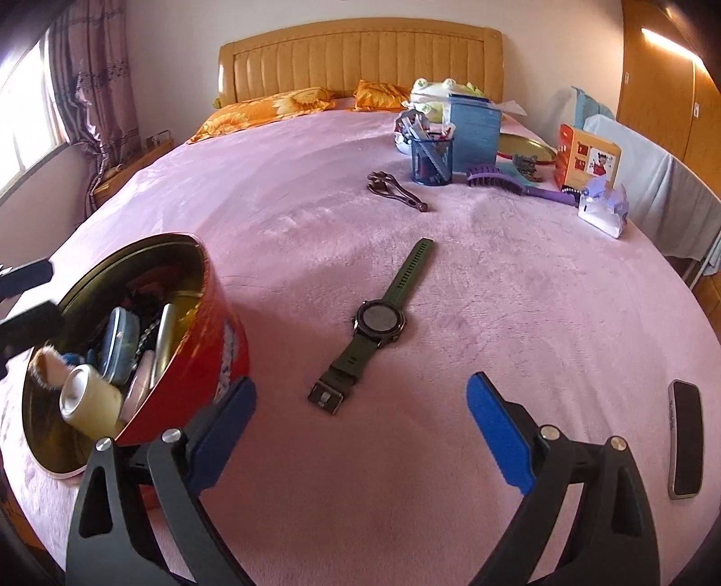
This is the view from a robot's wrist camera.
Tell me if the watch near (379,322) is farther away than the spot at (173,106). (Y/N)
N
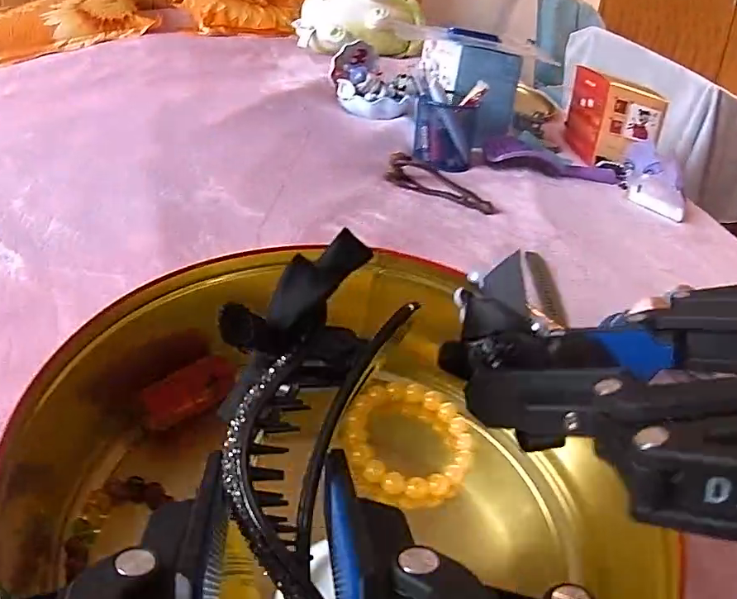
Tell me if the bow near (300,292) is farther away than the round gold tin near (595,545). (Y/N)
N
